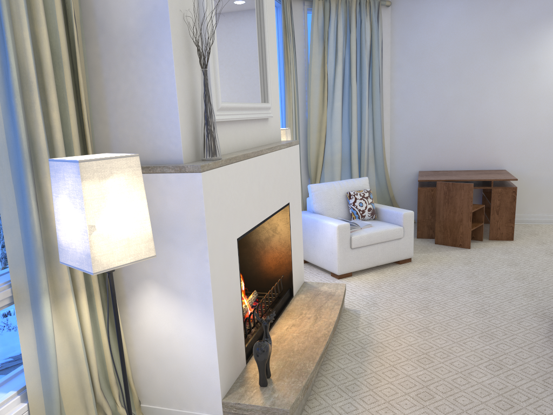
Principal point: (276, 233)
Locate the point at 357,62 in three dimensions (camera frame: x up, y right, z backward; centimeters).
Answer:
(178, 84, -499)

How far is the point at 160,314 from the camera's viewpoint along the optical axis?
1942 mm

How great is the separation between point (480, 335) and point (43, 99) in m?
2.50

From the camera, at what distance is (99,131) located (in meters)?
1.89

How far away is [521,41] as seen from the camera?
4.87 metres

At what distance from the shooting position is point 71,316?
166 cm

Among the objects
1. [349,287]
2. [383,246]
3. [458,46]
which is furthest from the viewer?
[458,46]

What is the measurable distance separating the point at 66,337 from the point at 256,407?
2.54ft

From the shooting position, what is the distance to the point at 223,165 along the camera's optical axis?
193 cm

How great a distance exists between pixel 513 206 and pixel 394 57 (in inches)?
80.6

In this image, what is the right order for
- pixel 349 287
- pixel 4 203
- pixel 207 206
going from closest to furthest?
pixel 4 203 < pixel 207 206 < pixel 349 287

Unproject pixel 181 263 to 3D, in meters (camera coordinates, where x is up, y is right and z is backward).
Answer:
(-0.12, -0.37, -1.86)

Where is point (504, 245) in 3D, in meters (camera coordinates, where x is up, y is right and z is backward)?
(-0.11, 2.15, -4.51)

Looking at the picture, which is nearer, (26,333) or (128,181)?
(128,181)

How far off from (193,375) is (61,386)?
508 millimetres

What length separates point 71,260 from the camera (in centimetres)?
141

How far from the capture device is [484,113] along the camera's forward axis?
5.12 metres

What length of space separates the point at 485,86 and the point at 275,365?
4.20 metres

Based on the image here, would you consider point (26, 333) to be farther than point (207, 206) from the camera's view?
No

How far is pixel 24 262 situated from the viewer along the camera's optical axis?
154 cm

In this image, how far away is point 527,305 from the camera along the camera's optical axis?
314 centimetres

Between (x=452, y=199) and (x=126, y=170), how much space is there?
12.2ft
